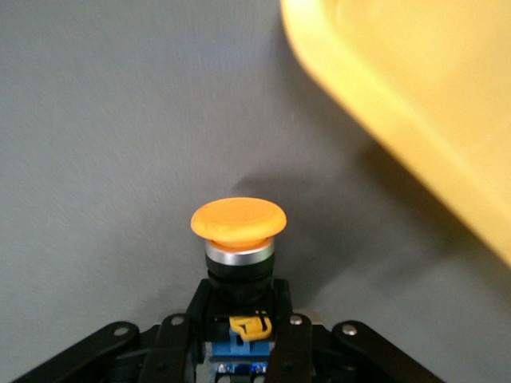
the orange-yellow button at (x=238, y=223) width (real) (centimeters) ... 4
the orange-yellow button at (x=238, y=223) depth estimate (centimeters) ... 12
